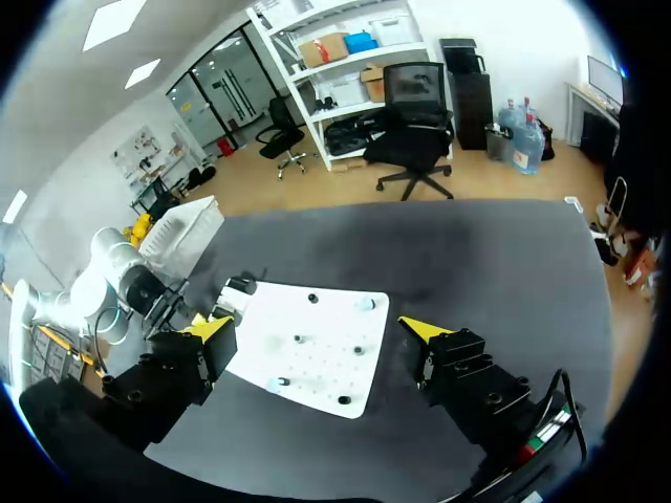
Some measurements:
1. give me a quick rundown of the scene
Two black gripper fingers with yellow tips reach over a dark grey table, with a white board holding several small dark pieces between them. A white robot arm and a white plastic bin are on the left. Behind the table are office chairs, a white shelving unit with boxes, some big water bottles and a glass door.
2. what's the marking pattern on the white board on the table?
Rows of small dots or holes
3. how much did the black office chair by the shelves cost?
Can't tell its price from a photo.
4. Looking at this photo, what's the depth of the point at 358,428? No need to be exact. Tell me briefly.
Approximately 7 inches.
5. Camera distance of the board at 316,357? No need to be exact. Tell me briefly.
10 inches.
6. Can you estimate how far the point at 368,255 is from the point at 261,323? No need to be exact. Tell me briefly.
Estimated: 7 inches.
